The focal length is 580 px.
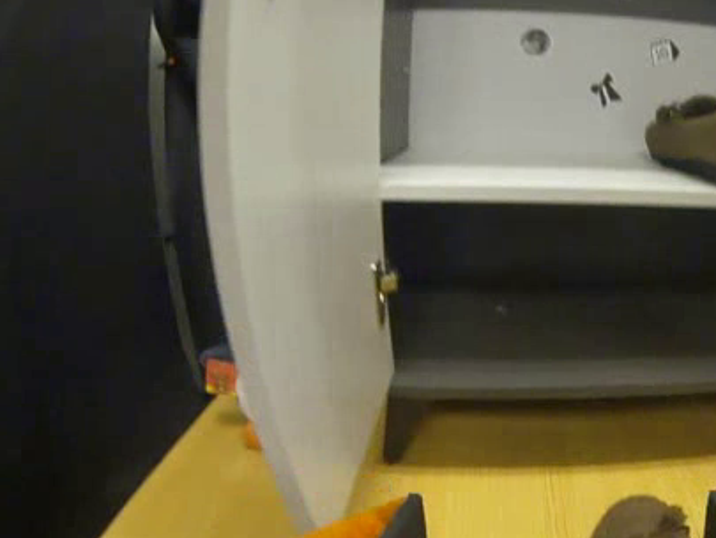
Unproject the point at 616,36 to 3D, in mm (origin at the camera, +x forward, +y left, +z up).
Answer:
(628, -314, 354)

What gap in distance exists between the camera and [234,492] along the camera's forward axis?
55.6 centimetres

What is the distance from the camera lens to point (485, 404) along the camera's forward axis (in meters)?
0.653

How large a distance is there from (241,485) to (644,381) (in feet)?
1.431

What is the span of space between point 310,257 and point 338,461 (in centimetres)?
15.7

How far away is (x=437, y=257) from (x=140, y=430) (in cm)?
72.8

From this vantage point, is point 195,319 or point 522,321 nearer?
point 522,321

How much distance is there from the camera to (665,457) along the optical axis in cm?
50.4

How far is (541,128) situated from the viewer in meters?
0.690

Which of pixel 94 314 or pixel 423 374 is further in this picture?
pixel 94 314

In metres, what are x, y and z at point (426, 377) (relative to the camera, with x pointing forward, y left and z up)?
(0.524, -0.061, -0.116)

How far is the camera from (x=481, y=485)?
1.716ft

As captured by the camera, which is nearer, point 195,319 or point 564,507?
point 564,507

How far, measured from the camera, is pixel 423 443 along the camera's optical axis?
60.0cm

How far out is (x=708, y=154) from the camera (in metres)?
0.439

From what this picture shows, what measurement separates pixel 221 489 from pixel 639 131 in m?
0.719

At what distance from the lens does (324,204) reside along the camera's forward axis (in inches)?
13.97
